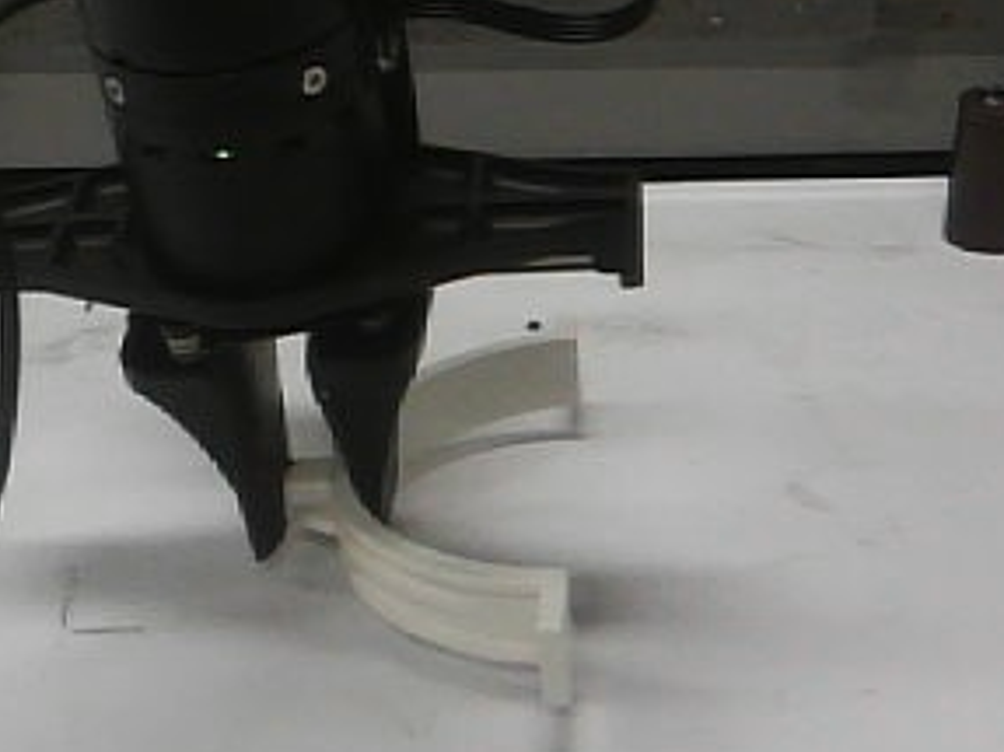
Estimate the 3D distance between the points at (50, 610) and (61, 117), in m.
0.291
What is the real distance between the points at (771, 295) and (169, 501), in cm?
22.2
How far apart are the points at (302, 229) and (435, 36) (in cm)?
29.9
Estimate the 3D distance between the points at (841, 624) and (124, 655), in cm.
16.6
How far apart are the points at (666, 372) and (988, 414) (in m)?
0.093
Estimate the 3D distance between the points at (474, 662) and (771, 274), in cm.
24.4
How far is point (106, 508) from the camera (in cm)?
45.4
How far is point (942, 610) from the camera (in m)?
0.407
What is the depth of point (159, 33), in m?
0.319
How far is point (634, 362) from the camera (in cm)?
52.7
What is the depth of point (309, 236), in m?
0.347
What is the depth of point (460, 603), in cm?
37.2
